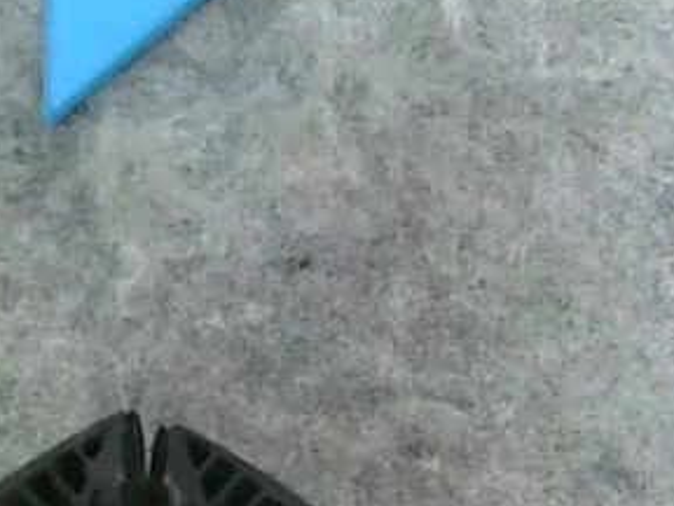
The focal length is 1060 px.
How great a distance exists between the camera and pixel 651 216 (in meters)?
0.20

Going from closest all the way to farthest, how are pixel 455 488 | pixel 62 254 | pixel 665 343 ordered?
pixel 62 254
pixel 455 488
pixel 665 343

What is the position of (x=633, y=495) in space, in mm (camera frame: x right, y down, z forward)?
(50, 41, 189)

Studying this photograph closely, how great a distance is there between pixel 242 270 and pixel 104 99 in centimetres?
3.4

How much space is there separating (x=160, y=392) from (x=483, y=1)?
9.1 cm

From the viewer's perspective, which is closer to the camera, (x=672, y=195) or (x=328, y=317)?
(x=328, y=317)

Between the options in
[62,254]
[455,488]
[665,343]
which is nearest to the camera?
[62,254]

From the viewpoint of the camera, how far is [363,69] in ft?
0.59

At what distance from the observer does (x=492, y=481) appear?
17.9 cm

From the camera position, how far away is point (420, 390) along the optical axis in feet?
0.58

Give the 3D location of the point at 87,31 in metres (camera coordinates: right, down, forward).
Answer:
(-0.037, -0.033, 0.156)

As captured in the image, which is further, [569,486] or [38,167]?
[569,486]

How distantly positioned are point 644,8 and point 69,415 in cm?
13.1

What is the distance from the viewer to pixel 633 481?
0.623 ft

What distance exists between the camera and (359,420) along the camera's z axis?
17.1 cm

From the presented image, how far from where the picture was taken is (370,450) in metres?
0.17

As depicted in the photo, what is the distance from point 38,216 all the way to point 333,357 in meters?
0.05

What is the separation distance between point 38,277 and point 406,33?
76 millimetres

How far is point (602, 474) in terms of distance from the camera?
0.615 feet

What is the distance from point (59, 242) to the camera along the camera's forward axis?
155mm

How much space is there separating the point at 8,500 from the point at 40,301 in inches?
1.88

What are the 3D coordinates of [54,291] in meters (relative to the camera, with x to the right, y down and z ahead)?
(-0.042, 0.006, 0.154)

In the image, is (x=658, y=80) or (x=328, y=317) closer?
(x=328, y=317)
